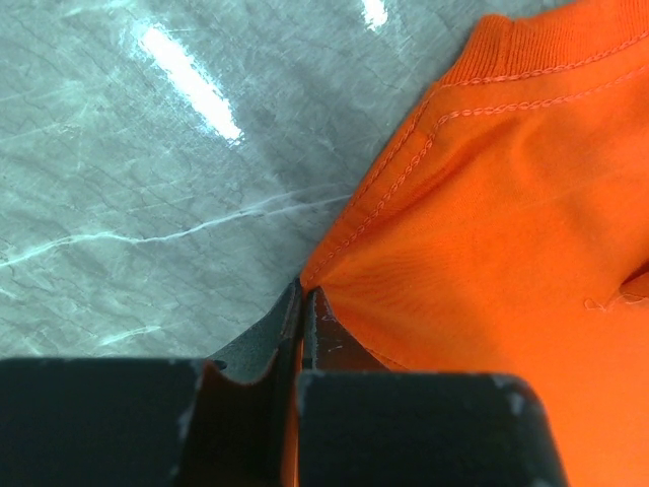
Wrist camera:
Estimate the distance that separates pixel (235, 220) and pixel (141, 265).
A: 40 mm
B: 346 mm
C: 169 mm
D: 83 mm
A: 40 mm

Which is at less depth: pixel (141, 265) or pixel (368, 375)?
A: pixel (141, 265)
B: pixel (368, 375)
B: pixel (368, 375)

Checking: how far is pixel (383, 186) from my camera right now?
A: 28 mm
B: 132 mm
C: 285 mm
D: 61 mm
B: 132 mm

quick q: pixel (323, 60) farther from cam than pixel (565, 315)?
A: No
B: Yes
A: No

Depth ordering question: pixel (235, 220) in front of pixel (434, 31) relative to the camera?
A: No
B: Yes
A: No

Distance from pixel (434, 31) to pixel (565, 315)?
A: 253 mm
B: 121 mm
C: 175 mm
B: 121 mm

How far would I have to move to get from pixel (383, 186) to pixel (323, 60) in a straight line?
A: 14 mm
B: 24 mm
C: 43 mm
C: 43 mm

